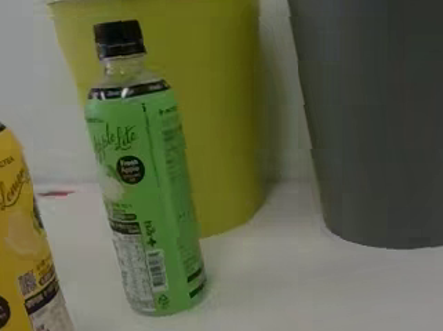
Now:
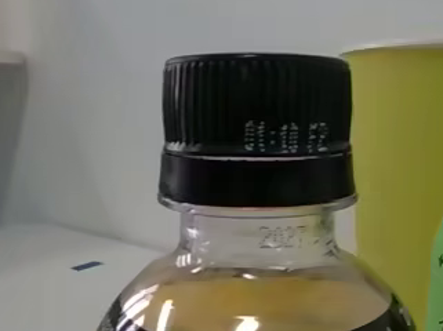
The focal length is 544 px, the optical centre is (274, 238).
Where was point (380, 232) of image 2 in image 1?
hidden
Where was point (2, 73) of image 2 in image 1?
out of view
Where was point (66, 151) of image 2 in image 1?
out of view
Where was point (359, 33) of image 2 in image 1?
out of view
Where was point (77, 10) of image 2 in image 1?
out of view
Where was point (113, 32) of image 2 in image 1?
out of view
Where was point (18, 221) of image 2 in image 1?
out of view
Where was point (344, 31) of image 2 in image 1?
out of view
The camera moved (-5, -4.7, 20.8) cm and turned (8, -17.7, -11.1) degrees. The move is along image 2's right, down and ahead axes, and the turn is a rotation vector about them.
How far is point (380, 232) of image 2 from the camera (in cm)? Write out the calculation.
Match in image 1: hidden, so can't triangulate
Estimated depth: about 32.8 cm
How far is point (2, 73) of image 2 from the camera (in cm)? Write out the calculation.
Match in image 1: out of view, so can't triangulate
Estimated depth: about 83.9 cm
